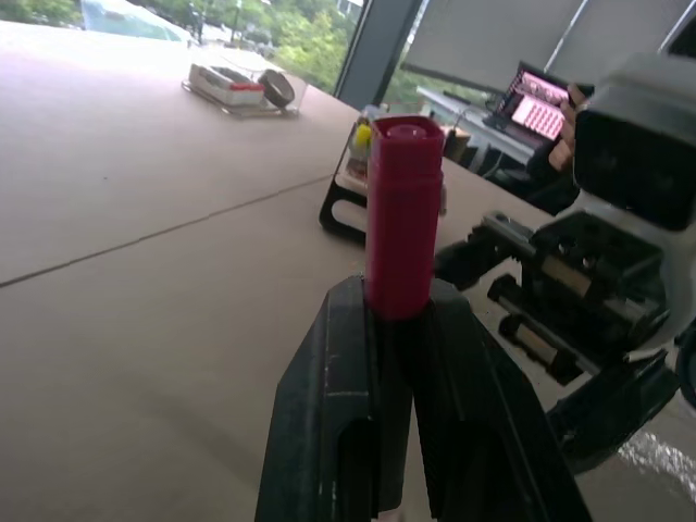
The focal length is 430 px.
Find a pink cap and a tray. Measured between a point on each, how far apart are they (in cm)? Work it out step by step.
Pink cap: pixel (402, 218), depth ≈ 7.2 cm
Tray: pixel (243, 86), depth ≈ 48.8 cm
Offset in the image plane ≈ 23.4 cm
Depth offset = 48.8 − 7.2 = 41.6 cm
Total distance = √(offset in the image plane² + depth offset²) = √(23.4² + 41.6²) = 47.7 cm
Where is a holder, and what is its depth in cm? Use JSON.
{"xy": [355, 200], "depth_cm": 34.0}
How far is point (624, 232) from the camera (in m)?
0.15
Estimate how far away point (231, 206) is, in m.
0.33
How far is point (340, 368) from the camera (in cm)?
6.5
